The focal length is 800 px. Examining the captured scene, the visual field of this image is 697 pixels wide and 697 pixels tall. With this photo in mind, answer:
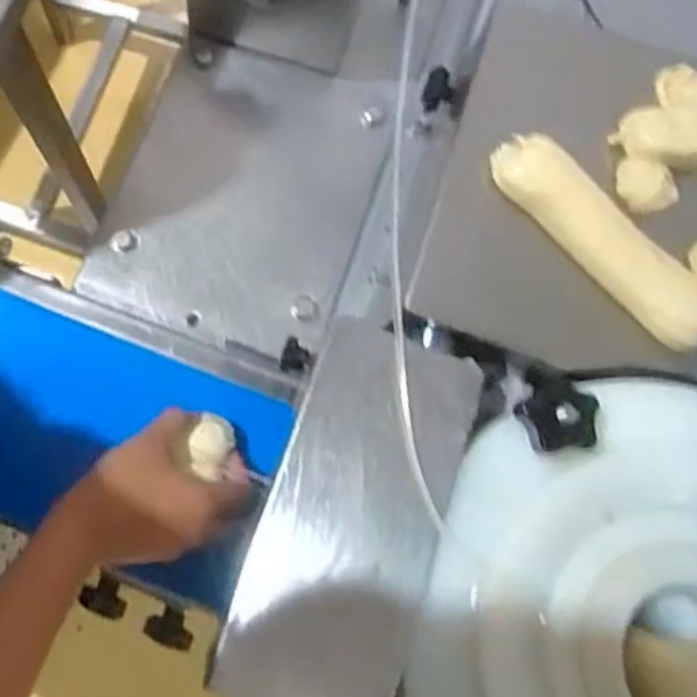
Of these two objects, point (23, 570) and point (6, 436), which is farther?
point (6, 436)

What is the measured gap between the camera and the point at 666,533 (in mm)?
453

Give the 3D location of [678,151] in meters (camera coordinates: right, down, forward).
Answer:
(0.187, -0.118, 0.491)

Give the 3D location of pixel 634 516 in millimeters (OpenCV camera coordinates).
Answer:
(136, 78, 453)

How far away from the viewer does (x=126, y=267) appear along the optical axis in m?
0.659

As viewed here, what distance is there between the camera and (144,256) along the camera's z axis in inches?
26.17

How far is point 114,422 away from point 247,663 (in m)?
0.227

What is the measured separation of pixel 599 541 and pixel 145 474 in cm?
26.4

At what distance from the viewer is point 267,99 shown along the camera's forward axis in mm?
703

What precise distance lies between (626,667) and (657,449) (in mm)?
106

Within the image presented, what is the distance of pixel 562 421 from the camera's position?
0.437 metres

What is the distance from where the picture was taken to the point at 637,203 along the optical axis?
499 millimetres

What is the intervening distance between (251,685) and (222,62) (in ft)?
1.655

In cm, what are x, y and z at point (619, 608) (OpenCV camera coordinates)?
(12.4, 12.0, 44.4)

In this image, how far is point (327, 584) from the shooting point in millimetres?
455

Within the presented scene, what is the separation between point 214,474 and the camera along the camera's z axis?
571mm

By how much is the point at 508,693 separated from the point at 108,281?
1.348ft

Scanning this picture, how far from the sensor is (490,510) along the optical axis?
460mm

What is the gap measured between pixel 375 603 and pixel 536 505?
0.097 m
